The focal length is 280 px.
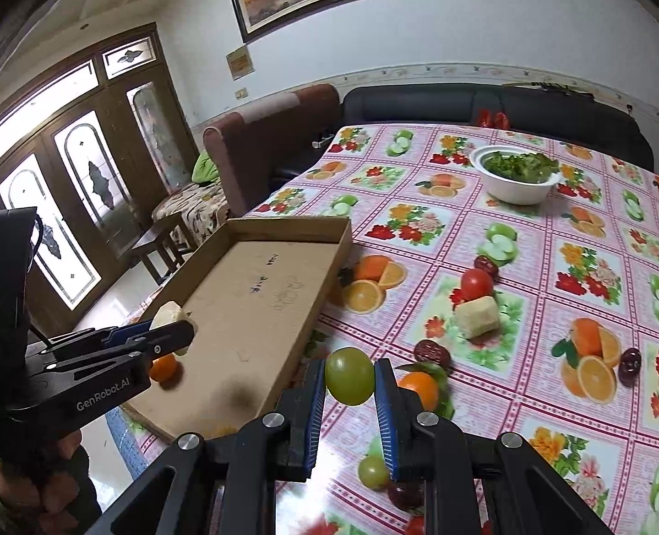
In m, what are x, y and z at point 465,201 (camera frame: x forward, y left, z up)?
(0.378, -0.200, 0.102)

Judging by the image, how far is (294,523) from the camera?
0.421 feet

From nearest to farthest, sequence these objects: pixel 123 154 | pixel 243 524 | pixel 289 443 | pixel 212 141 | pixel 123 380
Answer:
1. pixel 243 524
2. pixel 289 443
3. pixel 123 380
4. pixel 212 141
5. pixel 123 154

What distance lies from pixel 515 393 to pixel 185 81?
12.269 feet

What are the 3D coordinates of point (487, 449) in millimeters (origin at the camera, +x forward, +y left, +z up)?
(57, -43, -50)

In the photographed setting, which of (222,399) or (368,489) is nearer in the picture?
(368,489)

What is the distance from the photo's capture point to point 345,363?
11.0 centimetres

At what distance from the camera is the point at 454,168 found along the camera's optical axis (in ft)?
1.50

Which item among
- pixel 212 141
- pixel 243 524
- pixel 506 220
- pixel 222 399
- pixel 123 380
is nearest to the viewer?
pixel 243 524

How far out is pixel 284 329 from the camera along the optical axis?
0.27 m

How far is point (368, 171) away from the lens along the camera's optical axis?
52.6 centimetres

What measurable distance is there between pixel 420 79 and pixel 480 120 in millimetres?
568

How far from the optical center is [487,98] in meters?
1.08

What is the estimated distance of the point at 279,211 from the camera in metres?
0.48

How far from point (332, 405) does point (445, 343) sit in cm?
10.8

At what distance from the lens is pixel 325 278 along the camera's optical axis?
26.4 cm

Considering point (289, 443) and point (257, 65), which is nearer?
point (289, 443)

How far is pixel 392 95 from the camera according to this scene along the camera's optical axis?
1.40 m

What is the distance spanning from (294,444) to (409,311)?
0.685ft

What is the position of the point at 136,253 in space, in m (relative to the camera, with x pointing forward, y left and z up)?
(1.576, 1.301, 0.123)

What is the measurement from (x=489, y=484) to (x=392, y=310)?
0.21m

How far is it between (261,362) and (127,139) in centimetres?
327.0

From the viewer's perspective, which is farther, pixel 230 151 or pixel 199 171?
pixel 199 171
